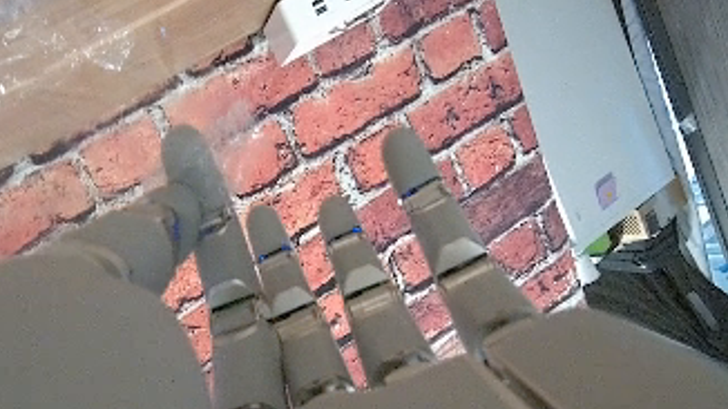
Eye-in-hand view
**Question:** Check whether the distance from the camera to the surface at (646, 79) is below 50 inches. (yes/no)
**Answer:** No.

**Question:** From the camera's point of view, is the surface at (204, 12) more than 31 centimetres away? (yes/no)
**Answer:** Yes.

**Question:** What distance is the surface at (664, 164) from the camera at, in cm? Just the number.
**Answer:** 179.0

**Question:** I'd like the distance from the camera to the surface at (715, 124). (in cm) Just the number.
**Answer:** 165.6

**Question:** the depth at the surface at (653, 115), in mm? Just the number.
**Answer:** 1775

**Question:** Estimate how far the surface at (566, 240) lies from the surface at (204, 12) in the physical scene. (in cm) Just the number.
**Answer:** 58.2

